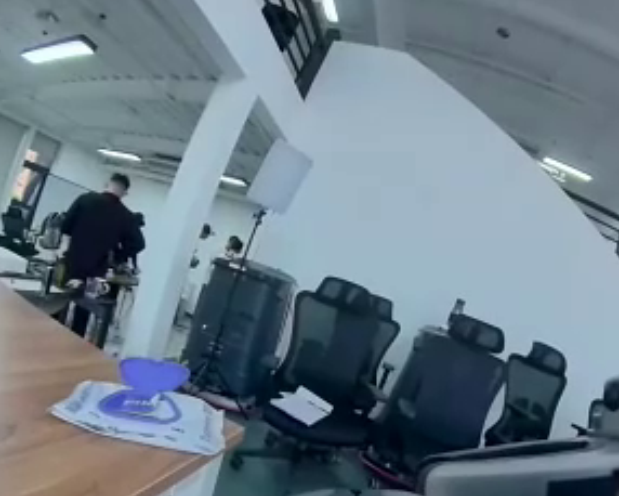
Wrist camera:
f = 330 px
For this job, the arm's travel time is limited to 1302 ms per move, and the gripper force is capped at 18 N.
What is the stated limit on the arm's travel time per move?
1302 ms

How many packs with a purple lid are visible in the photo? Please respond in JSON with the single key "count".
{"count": 1}

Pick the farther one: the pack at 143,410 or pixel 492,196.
Pixel 492,196.

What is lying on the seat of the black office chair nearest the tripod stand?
White paper

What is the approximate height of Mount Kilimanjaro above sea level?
Mount Kilimanjaro rises approximately 5,895 metres above sea level.

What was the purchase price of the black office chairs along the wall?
The price of the chairs cannot be determined from the photo.

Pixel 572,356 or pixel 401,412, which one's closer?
That would be pixel 401,412.

